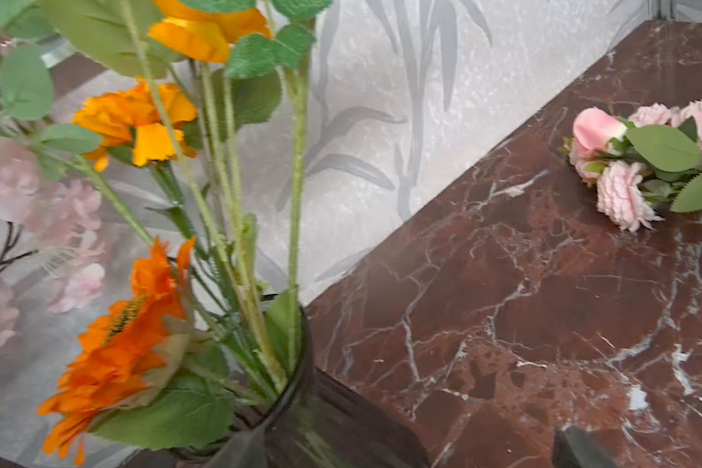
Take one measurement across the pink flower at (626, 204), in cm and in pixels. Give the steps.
Real size: about 7.2 cm
Edges: (612, 162), (635, 230)
Apparent size = sqrt((635 - 612)^2 + (230 - 162)^2) = 72 px
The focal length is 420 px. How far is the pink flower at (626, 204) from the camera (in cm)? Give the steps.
Depth = focal length * real size / apparent size = 420 * 7.2 / 72 = 42.0 cm
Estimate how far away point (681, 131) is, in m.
0.43
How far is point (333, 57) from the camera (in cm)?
52.7
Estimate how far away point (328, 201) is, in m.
0.59
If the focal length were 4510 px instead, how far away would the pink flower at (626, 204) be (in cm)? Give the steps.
Depth = focal length * real size / apparent size = 4510 * 7.2 / 72 = 451.0 cm
